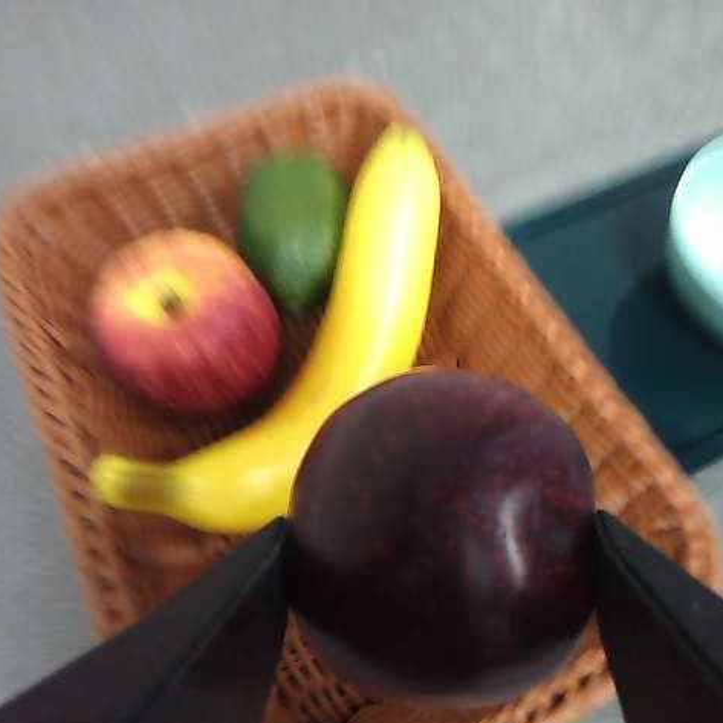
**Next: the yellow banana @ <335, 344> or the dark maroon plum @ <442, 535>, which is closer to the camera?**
the dark maroon plum

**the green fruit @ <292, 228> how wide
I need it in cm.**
4.6 centimetres

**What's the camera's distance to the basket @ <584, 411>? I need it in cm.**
26.9 centimetres

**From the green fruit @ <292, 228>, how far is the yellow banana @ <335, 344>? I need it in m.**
0.058 metres

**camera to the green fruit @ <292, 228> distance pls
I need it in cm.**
30.1 centimetres

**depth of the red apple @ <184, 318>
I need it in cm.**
26.1 centimetres

